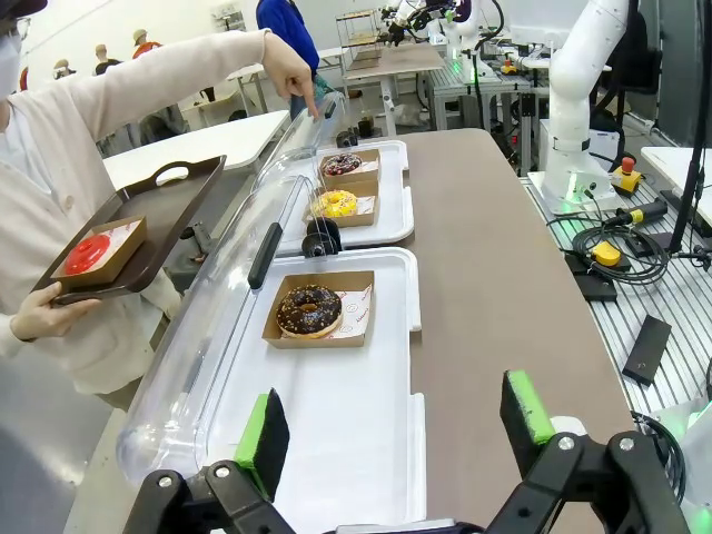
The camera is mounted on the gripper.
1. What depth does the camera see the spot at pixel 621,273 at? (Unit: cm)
69.2
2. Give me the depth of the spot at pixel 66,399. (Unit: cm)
164.9
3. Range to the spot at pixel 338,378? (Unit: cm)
48.7
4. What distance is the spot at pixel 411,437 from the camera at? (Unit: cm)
38.8
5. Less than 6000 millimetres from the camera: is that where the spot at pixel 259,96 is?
Yes
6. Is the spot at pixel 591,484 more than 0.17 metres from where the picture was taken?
No
